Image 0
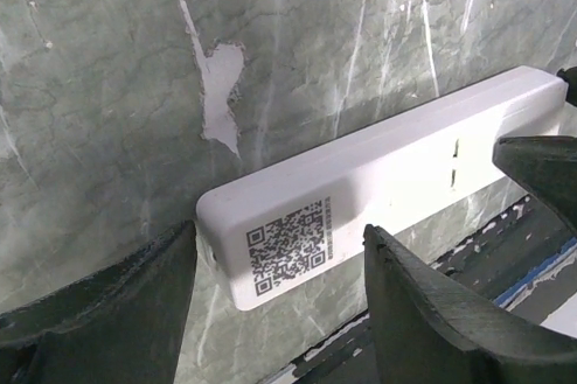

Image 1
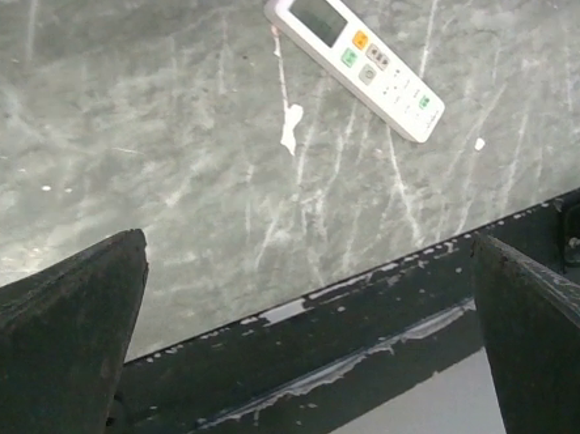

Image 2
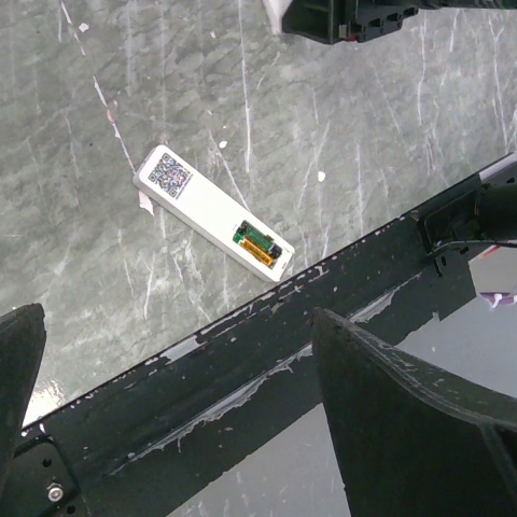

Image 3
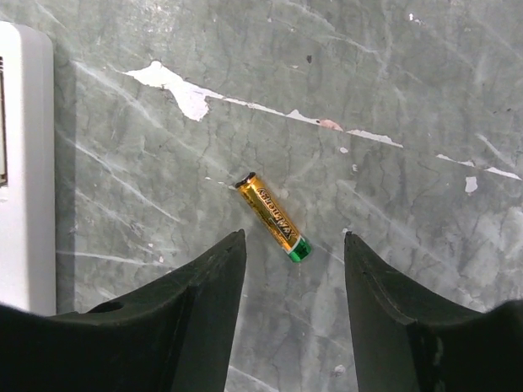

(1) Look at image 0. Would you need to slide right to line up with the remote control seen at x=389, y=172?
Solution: yes
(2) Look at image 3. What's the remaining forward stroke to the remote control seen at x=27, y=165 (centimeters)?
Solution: 1.0 cm
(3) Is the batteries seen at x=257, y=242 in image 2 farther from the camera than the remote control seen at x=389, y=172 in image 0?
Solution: yes
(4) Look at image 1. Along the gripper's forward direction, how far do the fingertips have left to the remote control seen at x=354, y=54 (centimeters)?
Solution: 21.3 cm
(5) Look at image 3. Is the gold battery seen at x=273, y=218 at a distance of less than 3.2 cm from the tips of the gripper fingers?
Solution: yes
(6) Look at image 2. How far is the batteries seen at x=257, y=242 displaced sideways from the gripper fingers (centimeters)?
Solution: right by 5.7 cm
